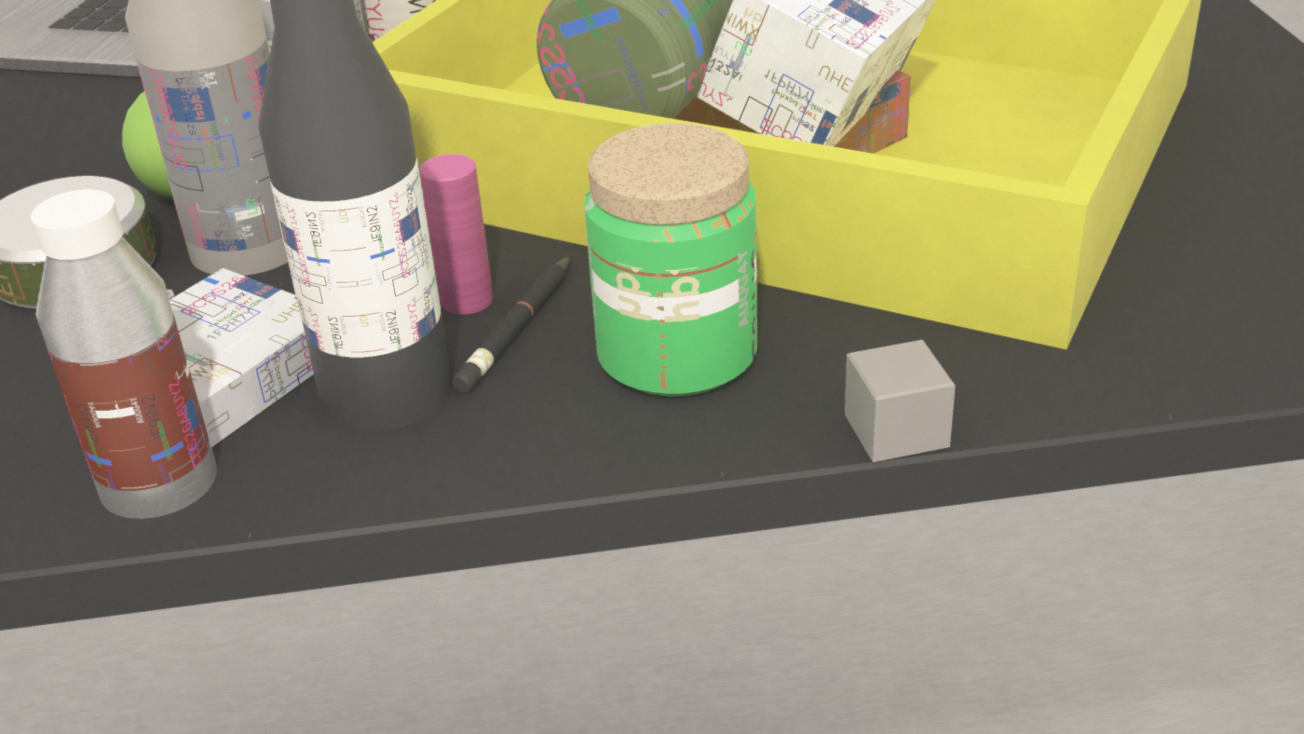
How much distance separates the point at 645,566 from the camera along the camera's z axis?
1601 millimetres

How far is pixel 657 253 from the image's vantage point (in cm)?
60.8

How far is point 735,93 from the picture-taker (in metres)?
0.75

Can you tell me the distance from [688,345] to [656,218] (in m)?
0.06

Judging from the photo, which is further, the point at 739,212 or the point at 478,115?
the point at 478,115

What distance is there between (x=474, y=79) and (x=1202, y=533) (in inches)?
41.83

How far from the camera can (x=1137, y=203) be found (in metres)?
0.78

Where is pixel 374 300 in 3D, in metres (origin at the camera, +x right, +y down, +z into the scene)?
(-0.115, -0.028, 0.610)

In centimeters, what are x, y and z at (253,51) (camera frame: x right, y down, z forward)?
(-19.2, -15.2, 71.0)

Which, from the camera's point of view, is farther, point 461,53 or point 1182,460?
point 461,53

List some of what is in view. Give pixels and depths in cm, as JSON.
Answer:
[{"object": "block", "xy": [899, 400], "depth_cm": 59.7}, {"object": "bottle", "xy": [119, 360], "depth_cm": 56.4}]

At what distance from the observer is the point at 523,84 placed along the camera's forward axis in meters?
0.93

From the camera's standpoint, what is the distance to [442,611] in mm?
1560

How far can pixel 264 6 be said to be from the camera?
2.740 ft

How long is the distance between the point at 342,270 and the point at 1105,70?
0.52m

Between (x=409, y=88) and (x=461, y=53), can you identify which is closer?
(x=409, y=88)

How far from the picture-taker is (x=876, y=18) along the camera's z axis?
0.74 metres

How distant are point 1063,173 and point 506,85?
0.35 m
